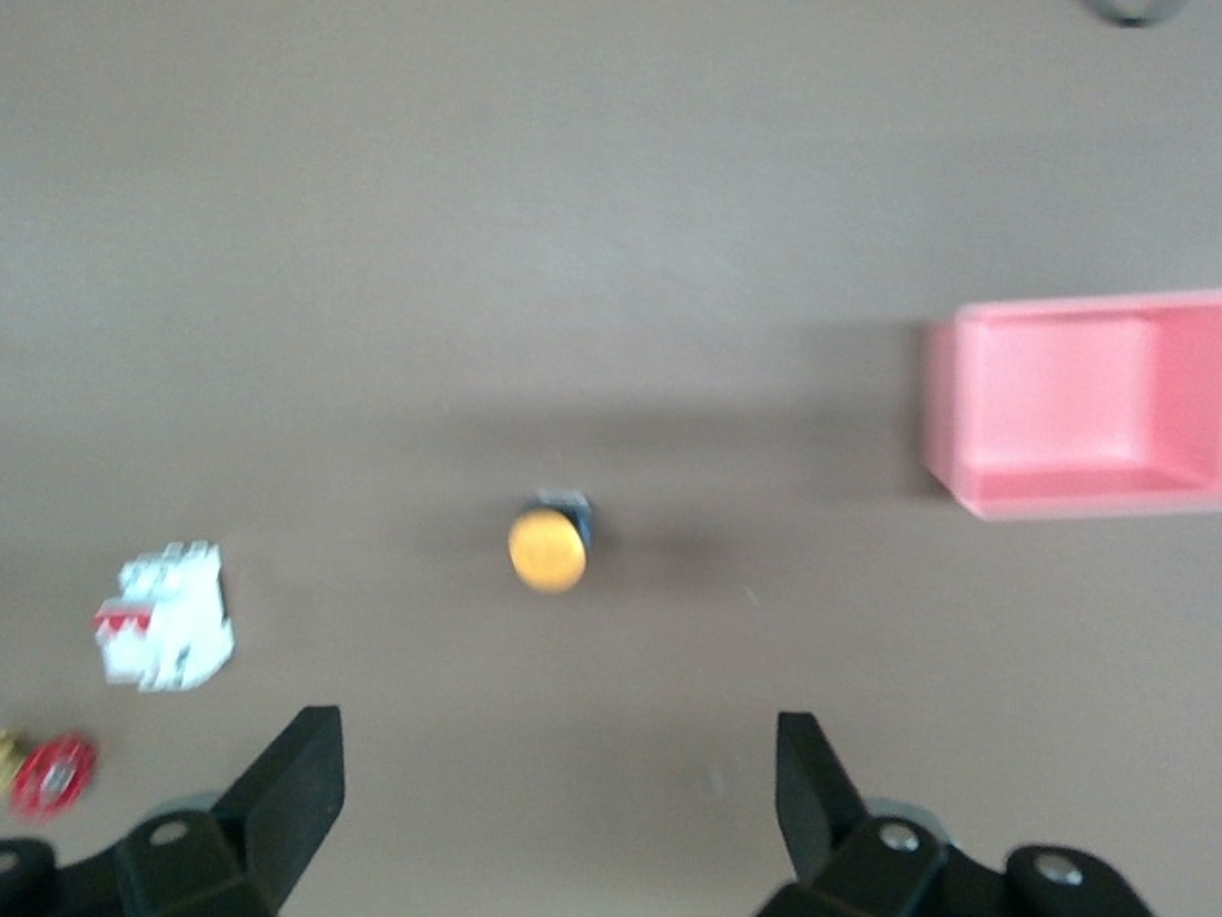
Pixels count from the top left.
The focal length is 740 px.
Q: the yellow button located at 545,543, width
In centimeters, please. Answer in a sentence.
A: The span of the yellow button located at 545,543 from edge to edge is 4.0 cm.
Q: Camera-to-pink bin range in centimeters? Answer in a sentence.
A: Relative to the camera, the pink bin sits at a depth of 44.9 cm.
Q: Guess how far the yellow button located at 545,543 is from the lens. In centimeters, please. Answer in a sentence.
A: The estimated depth of the yellow button located at 545,543 from the camera is 39.5 cm.
